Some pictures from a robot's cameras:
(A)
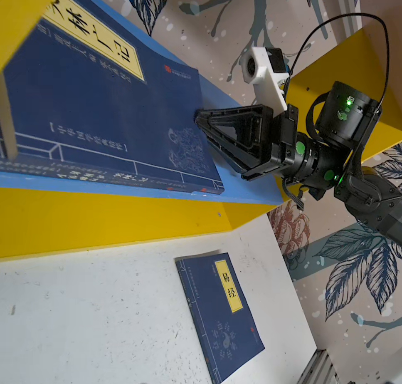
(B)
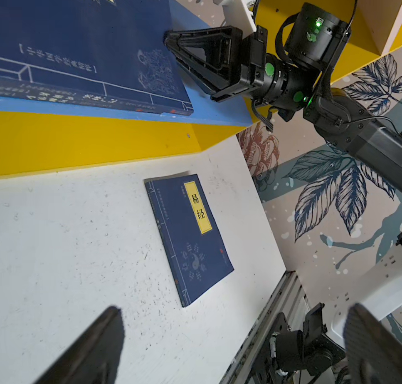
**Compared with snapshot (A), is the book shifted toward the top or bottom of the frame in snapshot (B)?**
Top.

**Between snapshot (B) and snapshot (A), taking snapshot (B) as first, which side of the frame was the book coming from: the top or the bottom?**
The top.

